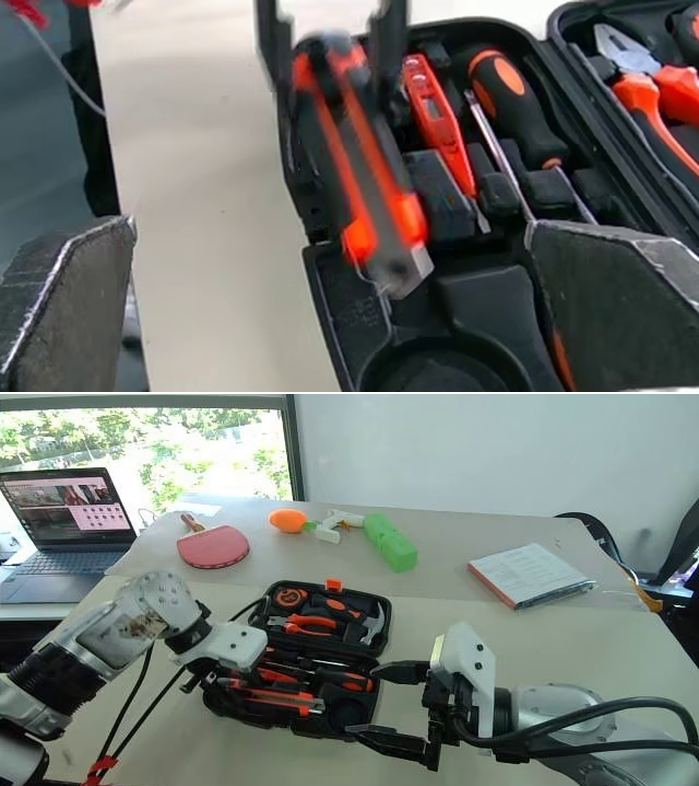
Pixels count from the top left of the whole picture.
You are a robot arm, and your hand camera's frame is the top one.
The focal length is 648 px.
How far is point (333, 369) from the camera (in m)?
0.235
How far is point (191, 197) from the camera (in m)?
0.300
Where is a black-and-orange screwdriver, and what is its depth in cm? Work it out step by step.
Location: (510, 102)
Edges: (500, 128), (538, 97)
Apparent size = sqrt((538 - 500)^2 + (128 - 97)^2) = 49 px
True size: about 2.4 cm
Depth = focal length * true size / apparent size = 648 * 2.4 / 49 = 31.7 cm
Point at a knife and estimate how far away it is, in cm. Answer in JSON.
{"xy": [364, 182], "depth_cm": 25.7}
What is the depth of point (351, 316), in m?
0.234
